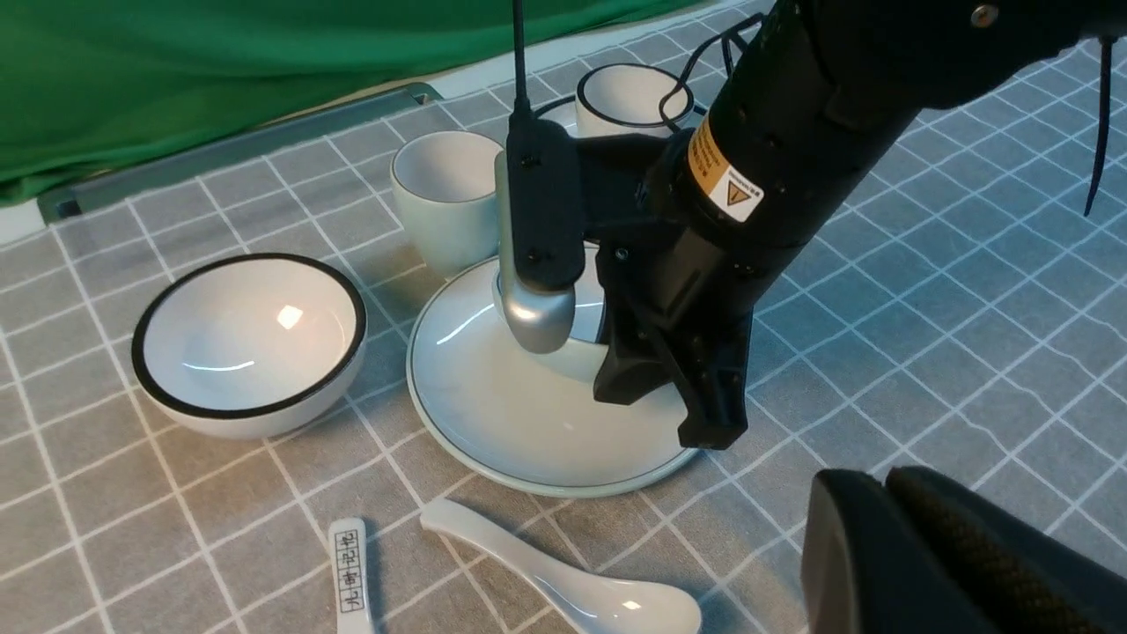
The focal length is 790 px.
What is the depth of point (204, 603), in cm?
36.7
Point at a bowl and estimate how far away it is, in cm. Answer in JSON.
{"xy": [248, 335], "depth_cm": 43.9}
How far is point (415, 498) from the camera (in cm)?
40.9
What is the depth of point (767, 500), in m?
0.425
